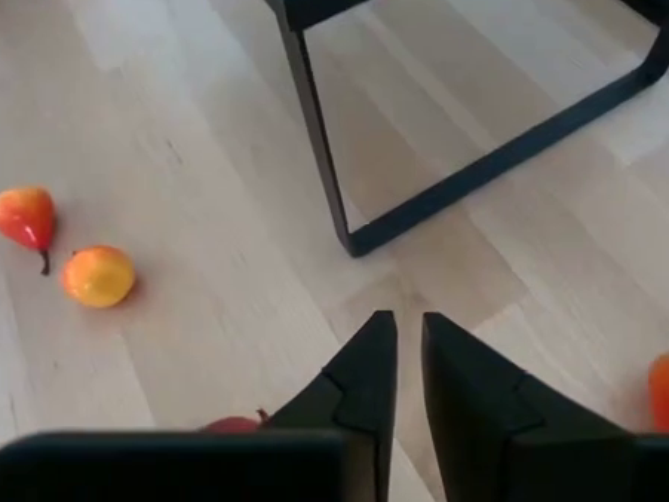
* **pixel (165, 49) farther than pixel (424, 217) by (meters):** 0.090
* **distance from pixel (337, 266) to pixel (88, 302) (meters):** 0.125
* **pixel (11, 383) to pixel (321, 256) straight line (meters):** 0.167
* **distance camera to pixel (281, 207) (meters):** 0.278
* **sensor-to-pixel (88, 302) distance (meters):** 0.246
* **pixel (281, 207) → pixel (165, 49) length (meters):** 0.165
